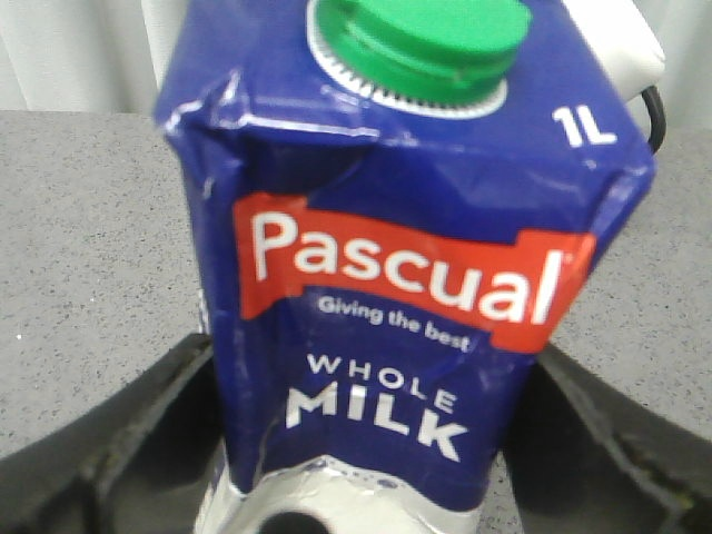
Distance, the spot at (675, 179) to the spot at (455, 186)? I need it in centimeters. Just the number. 47.1
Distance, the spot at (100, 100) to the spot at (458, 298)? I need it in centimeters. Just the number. 52.6
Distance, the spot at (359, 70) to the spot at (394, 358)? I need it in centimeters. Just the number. 4.2
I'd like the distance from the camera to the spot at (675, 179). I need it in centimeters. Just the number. 45.7
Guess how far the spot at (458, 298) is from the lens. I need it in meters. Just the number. 0.073
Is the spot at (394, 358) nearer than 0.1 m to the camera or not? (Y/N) Y
